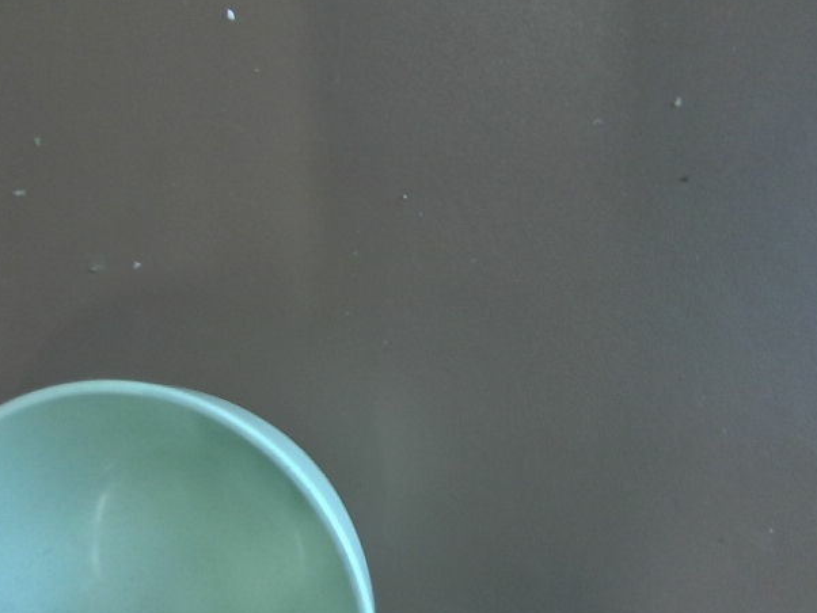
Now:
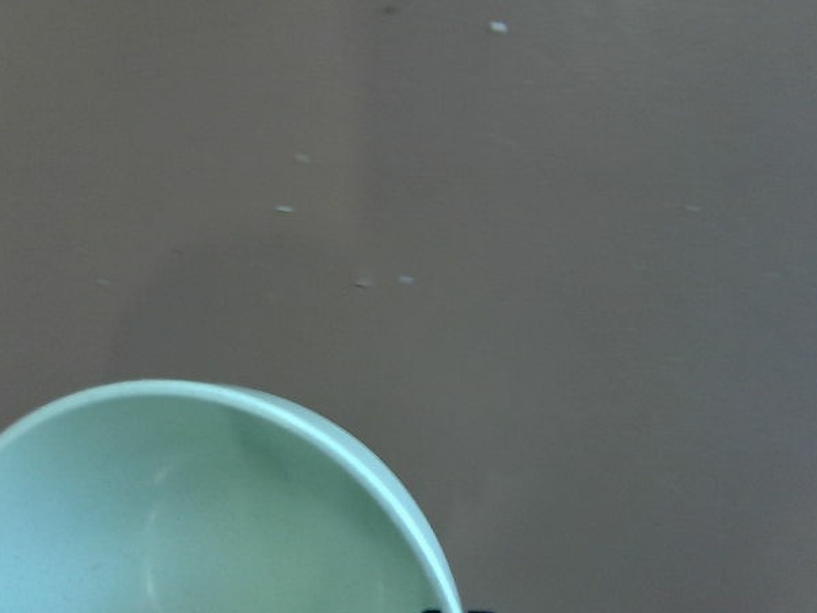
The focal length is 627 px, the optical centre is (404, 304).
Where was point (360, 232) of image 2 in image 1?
[100, 220]
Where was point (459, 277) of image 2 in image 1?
[195, 265]
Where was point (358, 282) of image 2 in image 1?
[99, 270]
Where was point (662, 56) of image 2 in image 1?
[380, 51]
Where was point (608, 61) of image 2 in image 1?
[331, 55]
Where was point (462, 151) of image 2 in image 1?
[196, 140]
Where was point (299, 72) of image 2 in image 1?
[39, 57]
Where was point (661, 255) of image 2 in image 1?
[381, 244]
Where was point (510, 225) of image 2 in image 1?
[243, 214]
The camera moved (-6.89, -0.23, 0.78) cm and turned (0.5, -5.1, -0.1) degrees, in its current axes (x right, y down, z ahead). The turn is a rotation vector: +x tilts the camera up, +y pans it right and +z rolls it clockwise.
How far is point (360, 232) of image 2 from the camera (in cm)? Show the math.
Match in image 1: (100, 220)
Lens distortion: small
Without the rotation = (100, 220) rotated by (-0.5, 5.1, 0.1) degrees = (167, 228)
Parallax in x = 167 - 360 = -193 px
Pixels from centre = 167 - 404 = -237 px
Depth = (focal length × move right - pixels from centre × move ahead) / parallax = (627 × (-6.89) - (-237) × 0.78) / (-193) = (-4320.03 - (-184.86)) / (-193) = -4135.17 / (-193) = 21.4 cm
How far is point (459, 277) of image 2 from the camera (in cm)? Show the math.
Match in image 1: (195, 265)
Lens distortion: small
Without the rotation = (195, 265) rotated by (-0.5, 5.1, 0.1) degrees = (256, 271)
Parallax in x = 256 - 459 = -203 px
Pixels from centre = 256 - 404 = -148 px
Depth = (focal length × move right - pixels from centre × move ahead) / parallax = (627 × (-6.89) - (-148) × 0.78) / (-203) = (-4320.03 - (-115.44)) / (-203) = -4204.59 / (-203) = 20.7 cm
